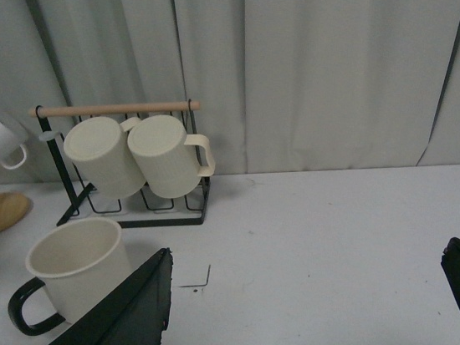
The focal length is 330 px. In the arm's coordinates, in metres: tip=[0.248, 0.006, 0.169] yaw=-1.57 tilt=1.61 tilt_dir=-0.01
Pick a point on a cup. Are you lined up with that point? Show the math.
Cup: at (161, 146)
Going straight down, the gripper lands: below the image
Gap right in the image ≈ -0.144 m
Gap up in the image ≈ 0.313 m
Image right, in the arm's axes = (cos(yaw), sin(yaw)) = (cos(-1.57), sin(-1.57)) = (0.001, -1.000)
Image up, in the arm's axes = (-sin(yaw), cos(yaw)) = (1.000, 0.001)
Move = gap right × image right + gap up × image up = -0.144 × (0.001, -1.000) + 0.313 × (1.000, 0.001) = (0.313, 0.144) m
New position = tip + move = (0.248, 0.006) + (0.313, 0.144) = (0.561, 0.150) m
Length of the move = √(0.313² + 0.144²) = 0.345 m
Lined up (within 0.02 m)? 0.345 ≥ 0.02, so no
